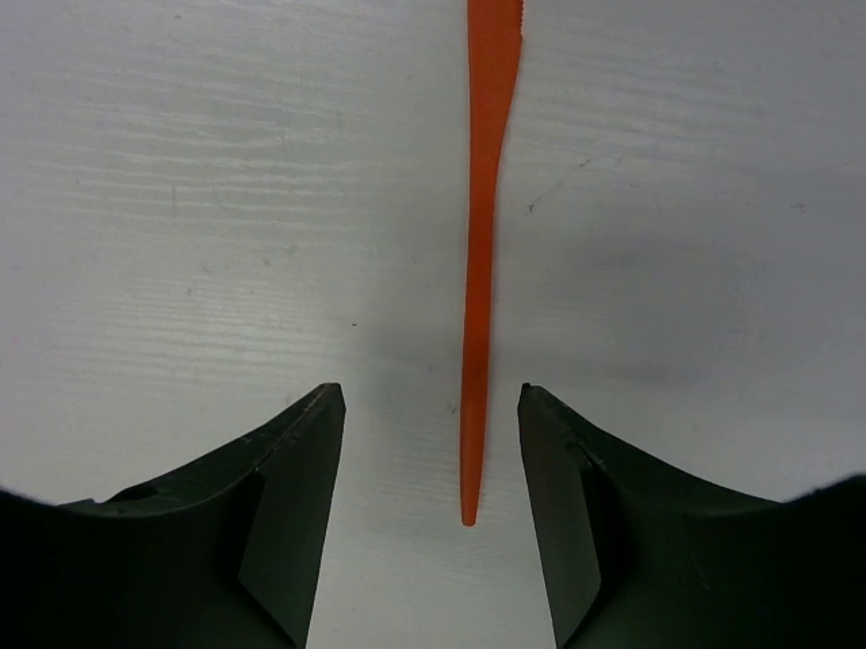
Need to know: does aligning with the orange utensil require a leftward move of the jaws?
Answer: Nope
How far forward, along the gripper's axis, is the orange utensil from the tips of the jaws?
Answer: About 5.0 cm, forward only.
